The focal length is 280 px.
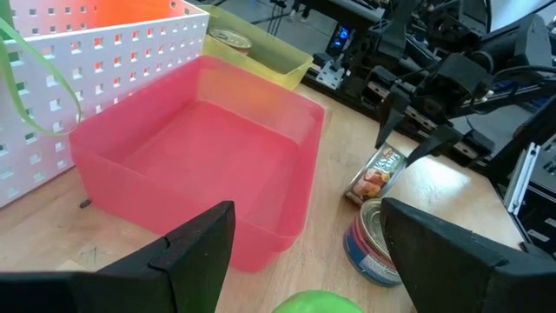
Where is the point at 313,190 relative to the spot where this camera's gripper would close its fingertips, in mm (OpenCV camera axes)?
(32, 20, 250)

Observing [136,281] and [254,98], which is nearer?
[136,281]

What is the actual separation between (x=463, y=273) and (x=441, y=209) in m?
0.435

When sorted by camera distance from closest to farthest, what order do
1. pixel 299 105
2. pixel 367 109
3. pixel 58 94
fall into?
1. pixel 58 94
2. pixel 299 105
3. pixel 367 109

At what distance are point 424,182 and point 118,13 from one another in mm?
523

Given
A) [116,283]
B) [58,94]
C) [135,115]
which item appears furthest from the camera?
[135,115]

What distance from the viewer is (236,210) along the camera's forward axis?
289 millimetres

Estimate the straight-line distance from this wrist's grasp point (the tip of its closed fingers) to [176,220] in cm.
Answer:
14.4

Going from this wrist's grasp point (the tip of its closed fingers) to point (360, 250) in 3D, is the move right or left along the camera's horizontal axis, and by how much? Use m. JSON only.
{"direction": "right", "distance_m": 0.069}

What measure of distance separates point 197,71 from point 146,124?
0.117m

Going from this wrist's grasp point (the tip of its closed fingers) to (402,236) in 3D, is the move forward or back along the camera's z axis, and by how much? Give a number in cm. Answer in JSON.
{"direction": "back", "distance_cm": 2.1}

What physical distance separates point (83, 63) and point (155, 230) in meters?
0.143

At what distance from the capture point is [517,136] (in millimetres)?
562

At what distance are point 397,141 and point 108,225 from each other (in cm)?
52.8

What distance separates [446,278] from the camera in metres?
0.069

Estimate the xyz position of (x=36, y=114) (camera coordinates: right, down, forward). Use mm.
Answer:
(-172, -32, 197)

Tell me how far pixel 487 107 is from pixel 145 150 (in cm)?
60.1

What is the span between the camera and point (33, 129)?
0.200 metres

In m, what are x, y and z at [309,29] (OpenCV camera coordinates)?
(0.350, -1.548, 3.342)

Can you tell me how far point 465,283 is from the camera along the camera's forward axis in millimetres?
63

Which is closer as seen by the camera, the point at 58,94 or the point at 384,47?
the point at 58,94

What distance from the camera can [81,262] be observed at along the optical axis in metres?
0.201

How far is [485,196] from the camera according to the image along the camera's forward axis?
53.0 cm

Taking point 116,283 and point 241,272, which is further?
point 241,272

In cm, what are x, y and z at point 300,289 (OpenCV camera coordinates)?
(1.8, 11.4, 24.8)

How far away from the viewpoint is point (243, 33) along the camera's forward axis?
0.622 meters

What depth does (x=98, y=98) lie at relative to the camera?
244 millimetres
